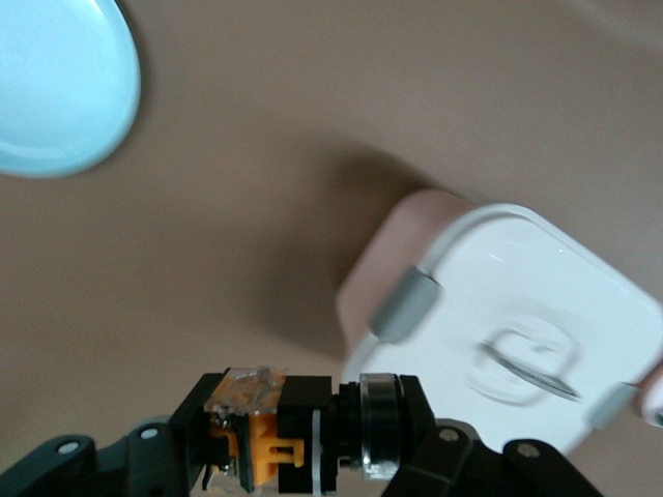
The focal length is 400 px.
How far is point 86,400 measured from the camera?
18.47 inches

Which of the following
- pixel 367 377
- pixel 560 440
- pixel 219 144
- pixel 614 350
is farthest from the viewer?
pixel 560 440

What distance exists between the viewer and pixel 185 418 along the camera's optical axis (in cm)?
12.1

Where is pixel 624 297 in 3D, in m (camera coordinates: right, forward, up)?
(0.278, 0.382, -0.043)

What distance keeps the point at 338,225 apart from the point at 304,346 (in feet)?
0.55

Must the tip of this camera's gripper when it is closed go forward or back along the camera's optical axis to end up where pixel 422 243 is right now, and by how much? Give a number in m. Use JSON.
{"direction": "forward", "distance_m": 0.194}

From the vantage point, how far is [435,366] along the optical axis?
362 mm

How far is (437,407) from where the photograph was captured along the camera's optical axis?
388 millimetres

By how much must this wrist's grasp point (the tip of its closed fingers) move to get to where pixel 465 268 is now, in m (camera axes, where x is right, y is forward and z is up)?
(0.115, 0.158, 0.050)

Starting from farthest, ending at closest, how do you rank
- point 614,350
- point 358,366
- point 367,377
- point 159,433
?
point 614,350
point 358,366
point 367,377
point 159,433

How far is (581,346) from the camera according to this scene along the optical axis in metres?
0.40

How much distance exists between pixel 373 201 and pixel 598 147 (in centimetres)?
28.6

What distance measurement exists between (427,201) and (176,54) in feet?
0.89

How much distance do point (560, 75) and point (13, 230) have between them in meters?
0.57

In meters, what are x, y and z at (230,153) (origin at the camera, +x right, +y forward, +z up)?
(-0.101, 0.388, 0.096)

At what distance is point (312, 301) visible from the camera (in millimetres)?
481

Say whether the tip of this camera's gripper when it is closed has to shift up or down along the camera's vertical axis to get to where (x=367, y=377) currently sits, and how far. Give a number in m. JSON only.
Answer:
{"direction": "up", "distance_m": 0.018}

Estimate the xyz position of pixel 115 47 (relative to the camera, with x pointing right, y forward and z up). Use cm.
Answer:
(-17.8, 32.2, 16.7)

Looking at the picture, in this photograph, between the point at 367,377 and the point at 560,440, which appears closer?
the point at 367,377

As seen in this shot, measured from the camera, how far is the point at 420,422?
0.12m

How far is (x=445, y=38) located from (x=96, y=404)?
0.56m

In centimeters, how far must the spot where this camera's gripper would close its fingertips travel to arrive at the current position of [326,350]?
35.9

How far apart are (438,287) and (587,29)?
1.090 ft

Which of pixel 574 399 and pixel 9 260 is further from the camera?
pixel 574 399

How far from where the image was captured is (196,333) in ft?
1.52

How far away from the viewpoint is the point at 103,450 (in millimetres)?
111

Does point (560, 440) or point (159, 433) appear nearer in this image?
point (159, 433)
